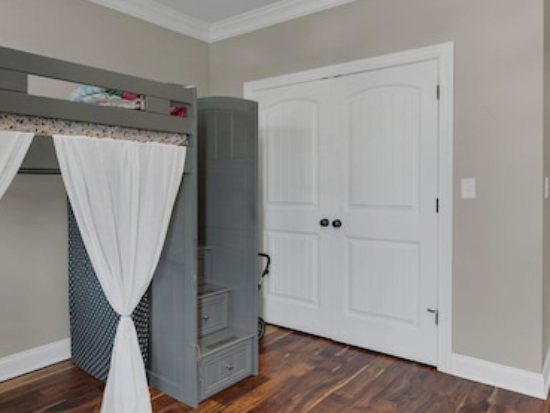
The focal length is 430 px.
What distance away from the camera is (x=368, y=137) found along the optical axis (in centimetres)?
308

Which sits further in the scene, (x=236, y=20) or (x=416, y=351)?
(x=236, y=20)

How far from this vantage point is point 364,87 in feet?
10.1

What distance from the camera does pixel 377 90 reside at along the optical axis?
119 inches

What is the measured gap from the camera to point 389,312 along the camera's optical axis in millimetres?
3021

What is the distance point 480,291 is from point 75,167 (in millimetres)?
2343

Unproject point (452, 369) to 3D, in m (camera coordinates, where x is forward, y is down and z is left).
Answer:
(2.78, 0.99, -1.05)

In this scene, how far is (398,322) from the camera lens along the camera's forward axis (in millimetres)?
2994

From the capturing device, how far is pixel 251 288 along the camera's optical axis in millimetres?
2696

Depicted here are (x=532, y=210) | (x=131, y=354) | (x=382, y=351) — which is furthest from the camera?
(x=382, y=351)

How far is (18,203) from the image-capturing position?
2.44 meters

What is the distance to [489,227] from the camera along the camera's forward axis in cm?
267

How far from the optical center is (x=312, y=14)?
3257 mm

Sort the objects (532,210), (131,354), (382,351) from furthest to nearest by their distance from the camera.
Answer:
(382,351) → (532,210) → (131,354)

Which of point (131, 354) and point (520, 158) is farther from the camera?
point (520, 158)

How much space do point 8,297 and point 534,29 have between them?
3.33m

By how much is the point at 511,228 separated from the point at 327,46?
67.2 inches

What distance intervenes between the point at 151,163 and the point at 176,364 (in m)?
1.11

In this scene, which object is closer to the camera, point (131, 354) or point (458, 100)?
point (131, 354)

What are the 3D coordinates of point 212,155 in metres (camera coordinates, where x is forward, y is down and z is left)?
(2.74, -0.32, 0.41)

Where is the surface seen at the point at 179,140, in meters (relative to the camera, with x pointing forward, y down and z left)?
(2.18, -0.34, 0.50)

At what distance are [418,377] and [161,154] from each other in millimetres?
2018

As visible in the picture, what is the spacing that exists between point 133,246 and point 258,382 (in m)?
1.21
